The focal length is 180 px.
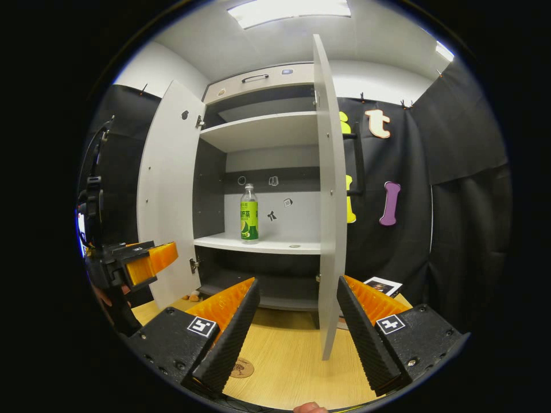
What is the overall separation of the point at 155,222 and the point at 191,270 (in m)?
0.27

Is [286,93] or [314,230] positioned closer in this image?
[286,93]

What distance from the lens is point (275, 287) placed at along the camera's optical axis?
0.59 m

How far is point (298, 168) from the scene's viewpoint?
71.8cm

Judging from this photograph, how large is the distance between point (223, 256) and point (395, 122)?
1.37m

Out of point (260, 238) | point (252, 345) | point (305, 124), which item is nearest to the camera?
point (252, 345)

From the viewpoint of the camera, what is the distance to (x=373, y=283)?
506 mm

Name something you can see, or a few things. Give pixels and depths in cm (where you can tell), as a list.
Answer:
- open grey cabinet doors [330,194]
- green plastic bottle [249,216]: 57.4 cm

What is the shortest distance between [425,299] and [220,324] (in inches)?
51.46

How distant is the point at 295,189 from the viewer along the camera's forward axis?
724 mm

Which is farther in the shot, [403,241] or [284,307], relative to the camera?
[403,241]

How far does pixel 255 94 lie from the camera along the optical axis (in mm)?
506

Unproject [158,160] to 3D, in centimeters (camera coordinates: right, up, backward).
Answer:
(-38.2, 17.8, -43.5)

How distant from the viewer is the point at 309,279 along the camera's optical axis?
0.64 meters

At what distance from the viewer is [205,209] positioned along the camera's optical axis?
2.256ft

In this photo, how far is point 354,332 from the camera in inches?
2.89

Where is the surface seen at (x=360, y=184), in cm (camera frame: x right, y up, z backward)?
(44.2, 13.8, -83.6)

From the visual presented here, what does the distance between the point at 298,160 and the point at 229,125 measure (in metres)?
0.34
